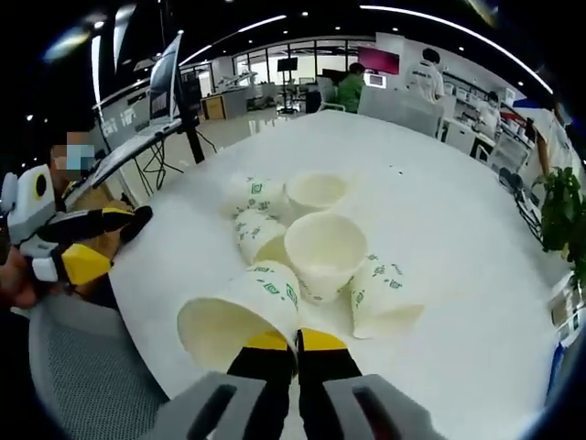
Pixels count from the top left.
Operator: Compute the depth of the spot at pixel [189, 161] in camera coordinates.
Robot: 216.5cm.
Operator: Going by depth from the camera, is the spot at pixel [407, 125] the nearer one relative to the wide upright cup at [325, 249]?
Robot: No.
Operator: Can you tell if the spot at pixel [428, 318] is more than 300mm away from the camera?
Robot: No.
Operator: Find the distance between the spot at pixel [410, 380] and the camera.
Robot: 13.4cm.
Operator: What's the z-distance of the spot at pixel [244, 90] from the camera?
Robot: 338.5cm.
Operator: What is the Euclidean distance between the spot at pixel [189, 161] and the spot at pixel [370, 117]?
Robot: 227.1cm.
